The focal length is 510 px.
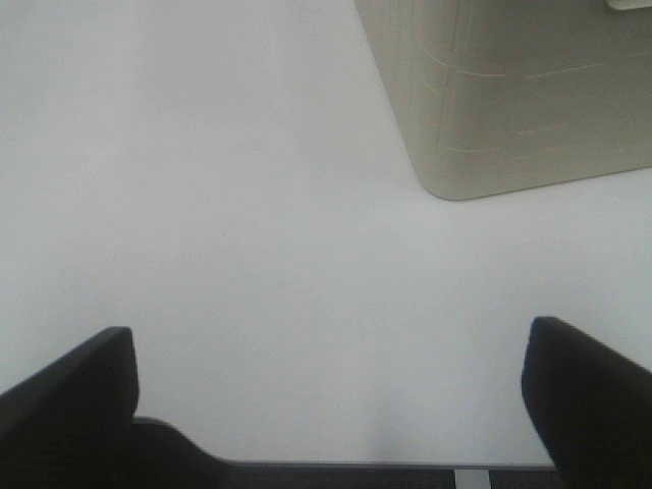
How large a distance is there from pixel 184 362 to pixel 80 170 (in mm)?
206

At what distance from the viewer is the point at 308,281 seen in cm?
37.1

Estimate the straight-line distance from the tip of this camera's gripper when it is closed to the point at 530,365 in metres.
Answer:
0.047

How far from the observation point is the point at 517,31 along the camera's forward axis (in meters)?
0.252

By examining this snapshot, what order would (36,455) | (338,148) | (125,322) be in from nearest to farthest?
(36,455), (125,322), (338,148)

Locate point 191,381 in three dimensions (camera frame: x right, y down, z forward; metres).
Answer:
(-0.088, 0.101, 0.334)

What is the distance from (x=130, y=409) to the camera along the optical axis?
0.116 meters

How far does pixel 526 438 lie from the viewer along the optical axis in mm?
304

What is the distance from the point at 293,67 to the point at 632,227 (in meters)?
0.327

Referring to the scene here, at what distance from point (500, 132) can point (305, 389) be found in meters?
0.205

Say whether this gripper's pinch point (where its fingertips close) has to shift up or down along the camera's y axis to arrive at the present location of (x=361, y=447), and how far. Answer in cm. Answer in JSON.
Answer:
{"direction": "down", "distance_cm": 10.1}

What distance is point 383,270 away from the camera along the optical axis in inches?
14.67

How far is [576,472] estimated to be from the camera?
0.101 m

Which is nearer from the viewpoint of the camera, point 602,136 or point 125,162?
point 602,136

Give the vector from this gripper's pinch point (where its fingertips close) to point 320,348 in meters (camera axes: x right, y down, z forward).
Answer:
(-0.004, 0.051, 0.222)

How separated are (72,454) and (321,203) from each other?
326 mm

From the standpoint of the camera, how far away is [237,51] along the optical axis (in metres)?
0.523

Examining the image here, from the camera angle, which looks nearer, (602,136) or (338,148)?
(602,136)

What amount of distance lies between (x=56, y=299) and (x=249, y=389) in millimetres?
160

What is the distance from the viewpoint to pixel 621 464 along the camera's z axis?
0.086m

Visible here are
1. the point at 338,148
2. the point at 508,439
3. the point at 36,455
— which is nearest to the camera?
the point at 36,455

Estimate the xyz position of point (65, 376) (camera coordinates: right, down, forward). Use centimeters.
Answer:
(-4.7, 2.7, 9.2)

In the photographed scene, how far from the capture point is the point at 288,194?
0.417 m

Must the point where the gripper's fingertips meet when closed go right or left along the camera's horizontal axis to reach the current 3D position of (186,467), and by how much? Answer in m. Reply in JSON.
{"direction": "left", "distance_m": 0.083}

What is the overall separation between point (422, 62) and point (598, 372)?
24.9cm

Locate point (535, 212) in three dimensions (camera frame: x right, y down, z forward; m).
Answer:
(0.159, -0.011, 0.391)

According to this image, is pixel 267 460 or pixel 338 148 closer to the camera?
pixel 267 460
